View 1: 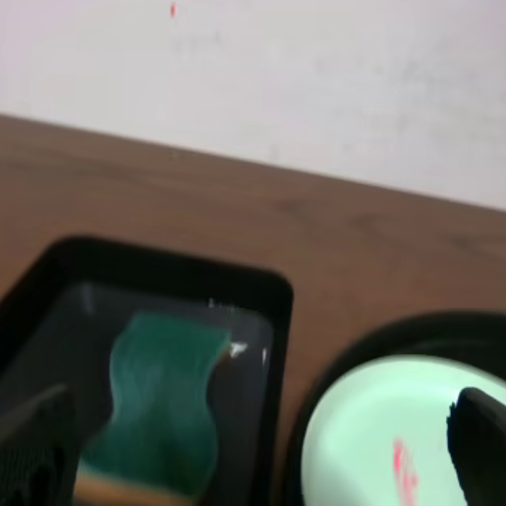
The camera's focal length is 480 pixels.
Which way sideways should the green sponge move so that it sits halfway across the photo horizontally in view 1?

right

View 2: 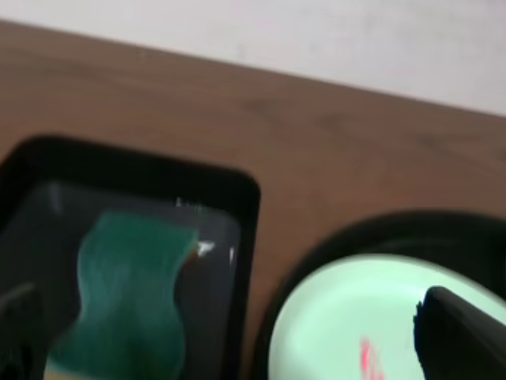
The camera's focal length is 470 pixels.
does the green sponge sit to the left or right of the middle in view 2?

left

